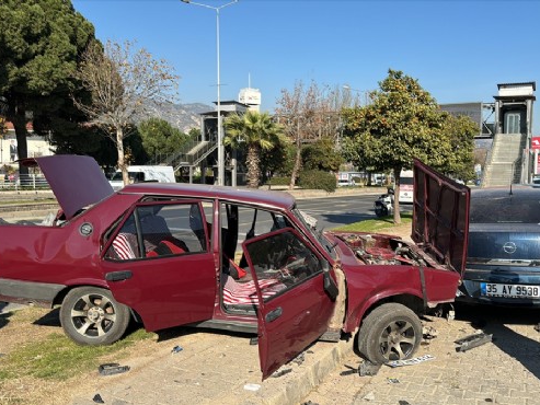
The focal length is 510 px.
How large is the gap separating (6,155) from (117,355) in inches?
3258

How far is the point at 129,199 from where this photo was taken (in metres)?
4.82

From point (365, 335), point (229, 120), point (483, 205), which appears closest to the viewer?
point (365, 335)

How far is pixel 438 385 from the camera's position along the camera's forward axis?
14.2 ft

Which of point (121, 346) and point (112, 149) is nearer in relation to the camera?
point (121, 346)

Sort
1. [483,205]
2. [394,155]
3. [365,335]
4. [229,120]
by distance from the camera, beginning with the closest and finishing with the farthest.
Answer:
[365,335] < [483,205] < [394,155] < [229,120]

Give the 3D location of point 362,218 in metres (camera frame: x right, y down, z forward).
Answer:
(3.91, 0.67, 21.32)

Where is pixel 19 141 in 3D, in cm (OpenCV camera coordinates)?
(-1658, -403, 3442)

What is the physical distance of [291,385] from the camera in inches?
153

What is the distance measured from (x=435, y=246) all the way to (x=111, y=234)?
355cm

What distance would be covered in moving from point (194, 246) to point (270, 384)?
4.79ft

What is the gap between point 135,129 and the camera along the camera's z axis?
147ft

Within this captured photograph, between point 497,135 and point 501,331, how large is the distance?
42.3m

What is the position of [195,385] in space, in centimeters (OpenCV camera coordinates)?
(-57, 141, 391)

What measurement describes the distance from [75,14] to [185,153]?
45.9 ft

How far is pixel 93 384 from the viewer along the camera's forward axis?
3.95 metres

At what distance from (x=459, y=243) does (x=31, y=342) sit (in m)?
4.36

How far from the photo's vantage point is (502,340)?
555 cm

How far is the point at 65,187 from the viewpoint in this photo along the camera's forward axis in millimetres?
5668

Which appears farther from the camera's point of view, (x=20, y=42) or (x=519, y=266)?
(x=20, y=42)

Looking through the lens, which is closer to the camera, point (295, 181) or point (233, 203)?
point (233, 203)

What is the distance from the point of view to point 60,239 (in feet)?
15.8

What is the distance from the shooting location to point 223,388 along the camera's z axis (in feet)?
12.7
